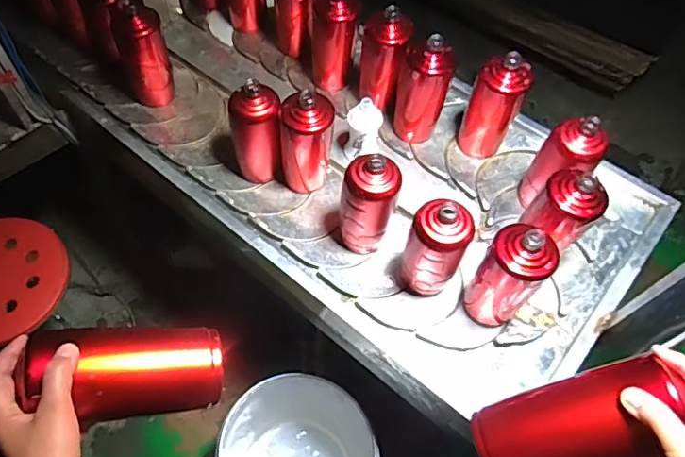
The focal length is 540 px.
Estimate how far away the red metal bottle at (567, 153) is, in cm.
84.1
